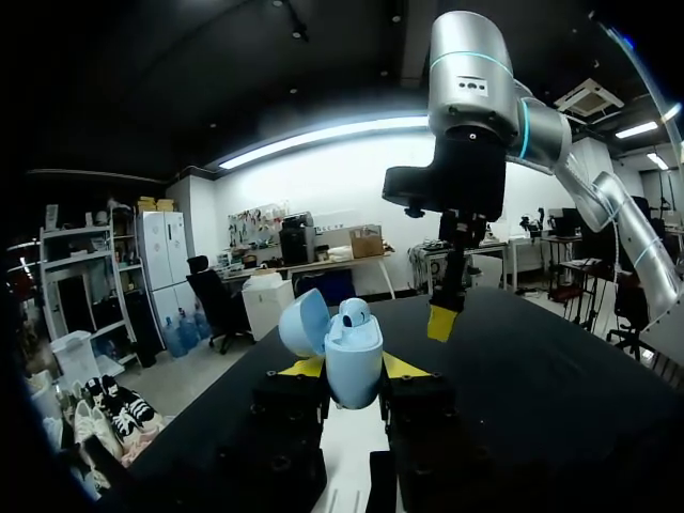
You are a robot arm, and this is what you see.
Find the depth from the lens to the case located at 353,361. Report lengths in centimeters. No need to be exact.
About 8 centimeters.
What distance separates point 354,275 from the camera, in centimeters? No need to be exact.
About 315 centimeters.
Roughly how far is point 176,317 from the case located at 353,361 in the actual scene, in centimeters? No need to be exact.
About 307 centimeters.
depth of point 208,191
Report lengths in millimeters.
About 3214 millimeters.
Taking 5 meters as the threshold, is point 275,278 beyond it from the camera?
No.
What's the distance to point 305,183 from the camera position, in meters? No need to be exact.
About 3.12 meters.
